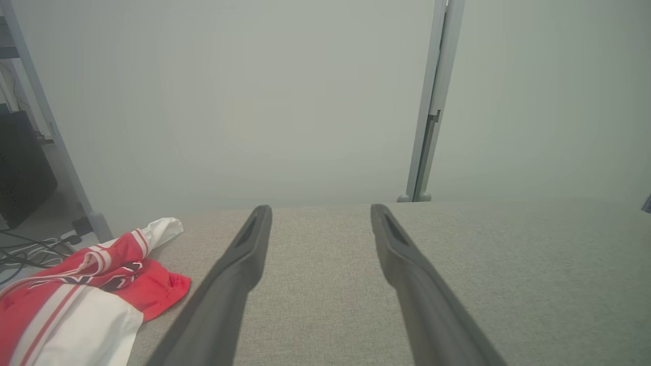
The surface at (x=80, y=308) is 3.3 centimeters above the table.
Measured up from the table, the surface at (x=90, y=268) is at 5.3 centimeters.
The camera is 22.3 centimeters above the table.
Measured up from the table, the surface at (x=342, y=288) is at 0.0 centimeters.
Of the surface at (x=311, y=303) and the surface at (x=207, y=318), the surface at (x=207, y=318) is higher.
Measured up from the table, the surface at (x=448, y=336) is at 17.2 centimeters.
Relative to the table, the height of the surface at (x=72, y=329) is 2.7 centimeters.
